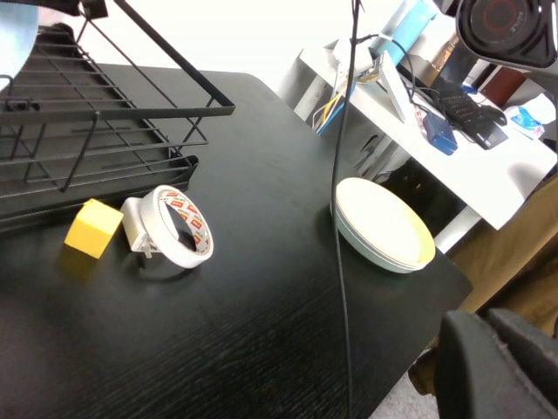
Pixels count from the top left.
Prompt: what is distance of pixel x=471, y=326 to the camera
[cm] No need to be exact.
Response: Maybe 10 cm.

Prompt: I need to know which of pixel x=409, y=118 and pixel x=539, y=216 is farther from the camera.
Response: Pixel x=539, y=216 is the farther one.

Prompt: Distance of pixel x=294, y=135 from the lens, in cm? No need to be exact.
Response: 104 cm from the camera.

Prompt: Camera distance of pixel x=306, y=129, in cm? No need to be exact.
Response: 110 cm or so.

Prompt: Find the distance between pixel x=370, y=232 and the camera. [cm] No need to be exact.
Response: It's about 86 cm away.

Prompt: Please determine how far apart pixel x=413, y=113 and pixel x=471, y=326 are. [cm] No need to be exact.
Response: My estimate is 127 cm.

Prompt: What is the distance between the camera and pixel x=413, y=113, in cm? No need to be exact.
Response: Pixel x=413, y=113 sits about 130 cm away.

